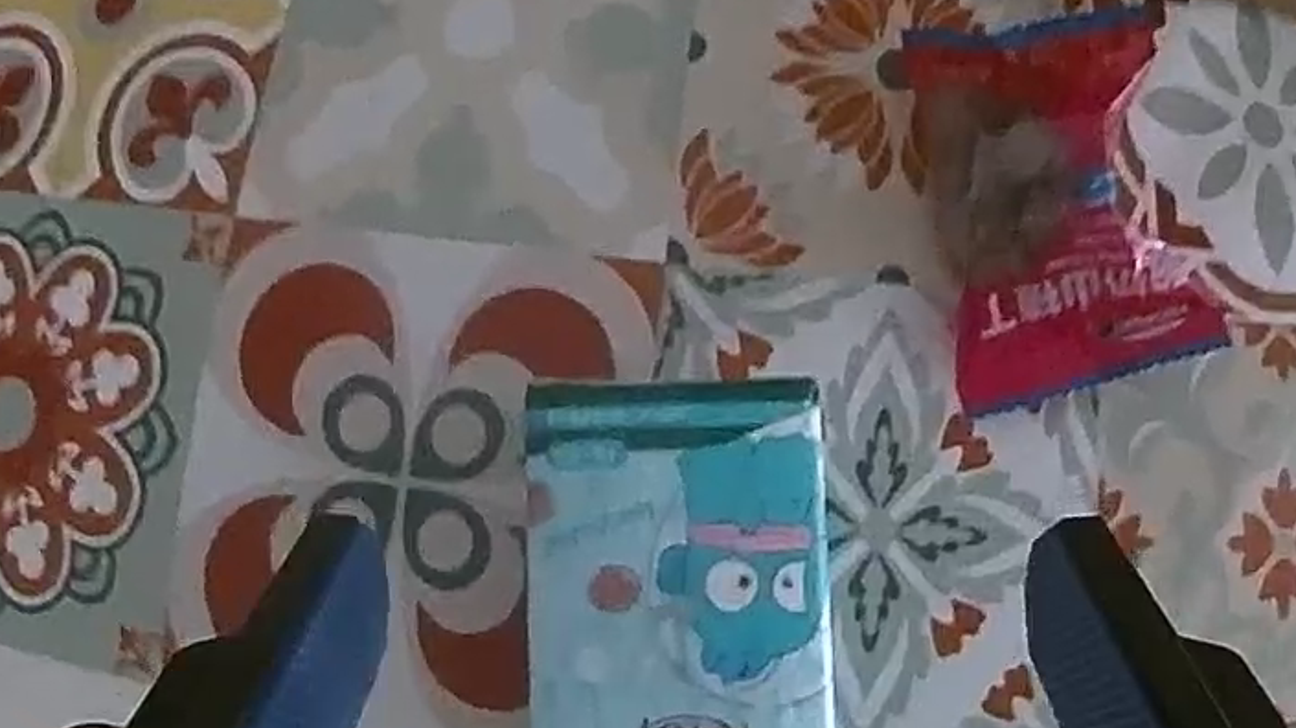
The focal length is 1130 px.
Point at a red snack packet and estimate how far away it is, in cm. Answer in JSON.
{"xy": [1070, 293], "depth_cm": 21.8}
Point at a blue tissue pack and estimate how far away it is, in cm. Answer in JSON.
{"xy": [673, 500], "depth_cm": 18.9}
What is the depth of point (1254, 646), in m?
0.213
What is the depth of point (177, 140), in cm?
23.5
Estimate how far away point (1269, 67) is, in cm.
25.8
